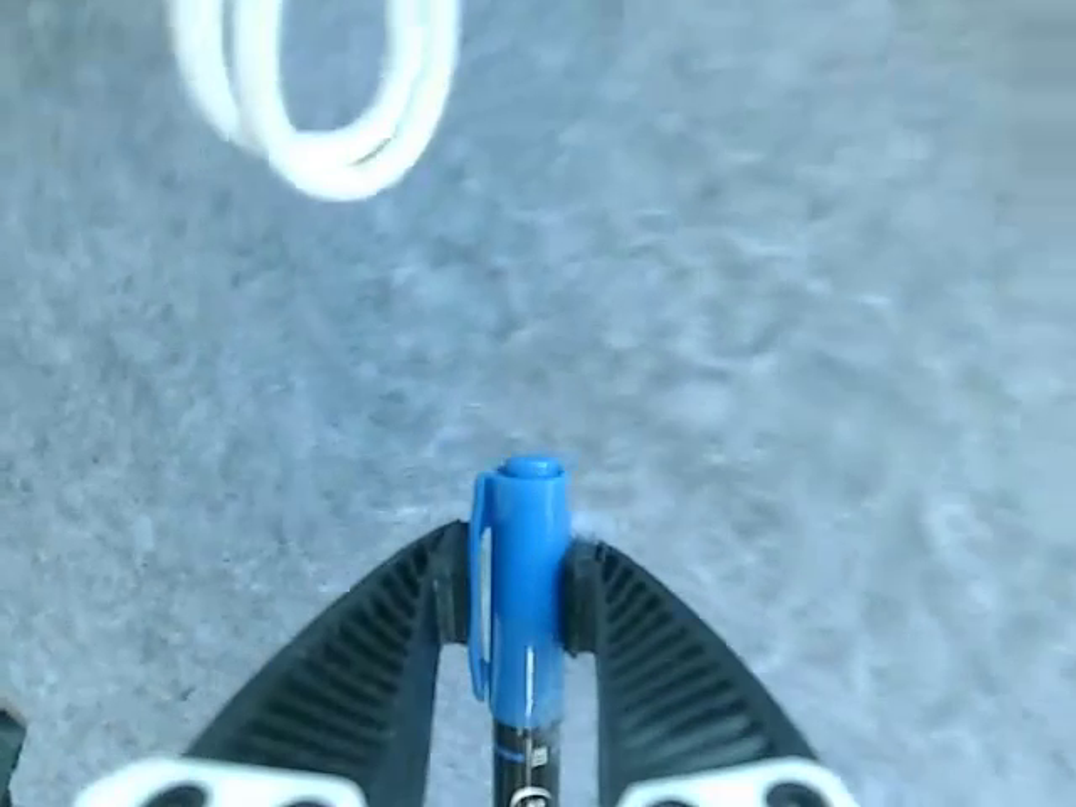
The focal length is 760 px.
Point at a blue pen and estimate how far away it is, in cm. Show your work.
Pixel: (522, 500)
Edges: (469, 631), (559, 631)
Size in the image = 559 - 469 = 90 px
Real size ~ 1.4 cm
Distance = focal length * real size / size in the image = 760 * 1.4 / 90 = 11.8 cm
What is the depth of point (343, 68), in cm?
18.5
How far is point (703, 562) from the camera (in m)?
0.193
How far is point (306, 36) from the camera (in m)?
0.185
